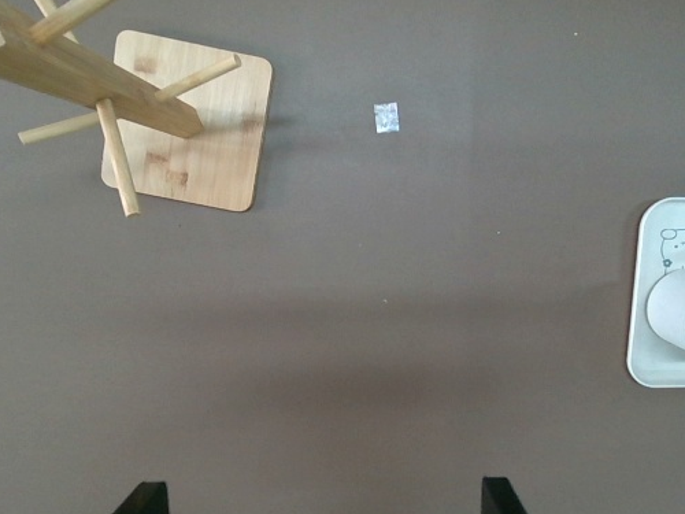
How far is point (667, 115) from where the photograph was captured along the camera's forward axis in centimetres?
56.7

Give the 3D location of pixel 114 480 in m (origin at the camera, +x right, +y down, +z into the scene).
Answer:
(-0.271, 0.265, 0.621)

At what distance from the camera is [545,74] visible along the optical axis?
22.21 inches

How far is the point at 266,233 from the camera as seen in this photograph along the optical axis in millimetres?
587

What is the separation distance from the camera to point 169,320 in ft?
1.965

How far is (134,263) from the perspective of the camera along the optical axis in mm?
593

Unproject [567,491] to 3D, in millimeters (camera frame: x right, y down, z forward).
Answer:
(274, 285, 616)

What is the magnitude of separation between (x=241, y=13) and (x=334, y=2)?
9.6cm

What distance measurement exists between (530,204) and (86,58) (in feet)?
1.457

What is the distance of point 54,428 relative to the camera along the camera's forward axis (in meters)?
0.615

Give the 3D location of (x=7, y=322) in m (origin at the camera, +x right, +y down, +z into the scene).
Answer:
(-0.375, 0.074, 0.601)

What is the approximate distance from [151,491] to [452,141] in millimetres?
502

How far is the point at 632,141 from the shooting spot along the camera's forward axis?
0.571 meters

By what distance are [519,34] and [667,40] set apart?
0.158 metres

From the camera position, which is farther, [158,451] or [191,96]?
[158,451]

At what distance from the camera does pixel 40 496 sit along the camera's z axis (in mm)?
625

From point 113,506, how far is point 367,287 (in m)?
0.404

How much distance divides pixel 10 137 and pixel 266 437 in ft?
1.405

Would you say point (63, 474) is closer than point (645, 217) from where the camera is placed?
No

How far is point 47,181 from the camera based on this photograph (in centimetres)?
58.3

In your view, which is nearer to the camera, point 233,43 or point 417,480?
point 233,43
